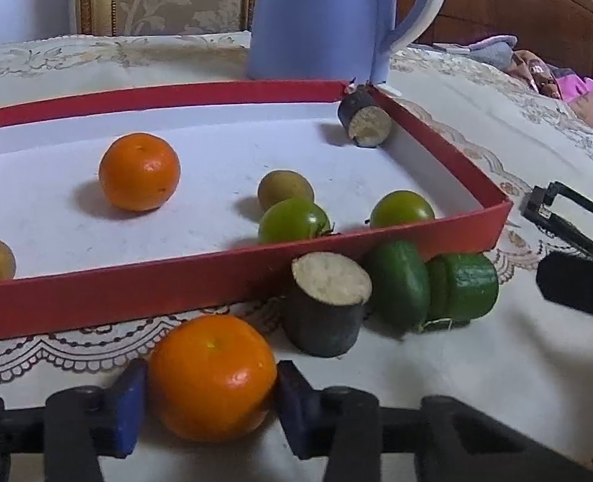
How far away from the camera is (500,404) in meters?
0.181

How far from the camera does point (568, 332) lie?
226 mm

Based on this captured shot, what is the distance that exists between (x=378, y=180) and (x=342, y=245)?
129 mm

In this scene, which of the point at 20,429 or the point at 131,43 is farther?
the point at 131,43

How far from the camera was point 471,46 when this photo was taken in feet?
4.082

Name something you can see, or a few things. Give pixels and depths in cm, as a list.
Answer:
- red tray (79, 299): 16.5 cm

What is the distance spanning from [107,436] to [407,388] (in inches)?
5.11

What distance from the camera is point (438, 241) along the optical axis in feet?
0.774

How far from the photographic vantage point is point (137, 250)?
0.221 metres

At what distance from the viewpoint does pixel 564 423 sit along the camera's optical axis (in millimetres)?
176

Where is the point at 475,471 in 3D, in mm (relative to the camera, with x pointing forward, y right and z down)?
(67, 32, 38)

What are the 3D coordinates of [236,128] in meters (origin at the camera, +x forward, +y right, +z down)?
(0.347, -0.045, -0.087)

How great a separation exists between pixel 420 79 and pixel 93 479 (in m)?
0.613

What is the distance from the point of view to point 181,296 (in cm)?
18.6

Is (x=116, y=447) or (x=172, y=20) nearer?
(x=116, y=447)

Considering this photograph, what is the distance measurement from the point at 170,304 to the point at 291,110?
0.232m

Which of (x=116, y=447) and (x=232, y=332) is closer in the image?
(x=116, y=447)

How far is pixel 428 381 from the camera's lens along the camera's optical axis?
0.187 meters
